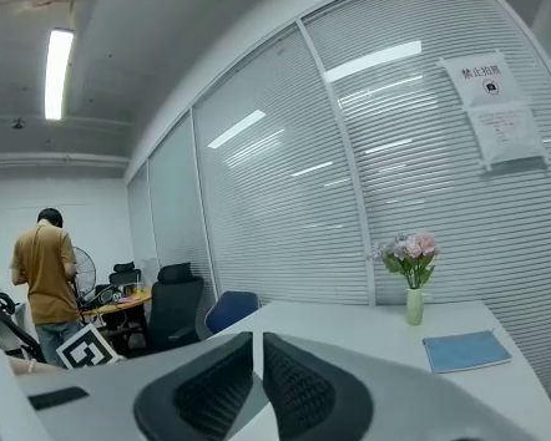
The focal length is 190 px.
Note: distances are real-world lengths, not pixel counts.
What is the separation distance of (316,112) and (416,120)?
0.460 meters

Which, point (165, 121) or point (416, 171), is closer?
point (416, 171)

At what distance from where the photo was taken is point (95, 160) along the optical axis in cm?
214.1

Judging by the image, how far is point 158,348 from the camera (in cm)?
105.4

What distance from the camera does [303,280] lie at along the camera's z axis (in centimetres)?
94.4

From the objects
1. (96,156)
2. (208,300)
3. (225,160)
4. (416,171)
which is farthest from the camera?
(96,156)

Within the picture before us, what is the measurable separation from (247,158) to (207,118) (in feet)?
1.978

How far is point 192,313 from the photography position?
3.970ft

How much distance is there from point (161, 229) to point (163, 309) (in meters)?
0.965

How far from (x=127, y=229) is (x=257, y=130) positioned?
9.567 feet

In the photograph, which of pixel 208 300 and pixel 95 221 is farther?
pixel 95 221

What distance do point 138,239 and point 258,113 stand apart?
2505 millimetres

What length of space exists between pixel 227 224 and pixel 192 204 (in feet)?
1.506

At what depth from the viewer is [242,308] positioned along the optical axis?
984mm

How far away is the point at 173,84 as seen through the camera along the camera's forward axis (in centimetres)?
169.7

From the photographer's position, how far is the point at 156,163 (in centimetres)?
192.2

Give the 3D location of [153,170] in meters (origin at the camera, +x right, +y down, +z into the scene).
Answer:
(-1.427, -0.635, 1.965)

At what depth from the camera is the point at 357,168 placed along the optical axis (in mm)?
790

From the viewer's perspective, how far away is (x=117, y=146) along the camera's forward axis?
8.639 feet

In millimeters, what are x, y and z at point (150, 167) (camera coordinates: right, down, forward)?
(-1542, -700, 2043)

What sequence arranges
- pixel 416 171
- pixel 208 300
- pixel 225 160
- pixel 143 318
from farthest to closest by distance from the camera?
pixel 143 318 → pixel 208 300 → pixel 225 160 → pixel 416 171

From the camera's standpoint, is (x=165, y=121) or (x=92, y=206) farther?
(x=92, y=206)

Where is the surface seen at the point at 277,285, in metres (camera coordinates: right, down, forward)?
(0.014, 0.374, 1.035)
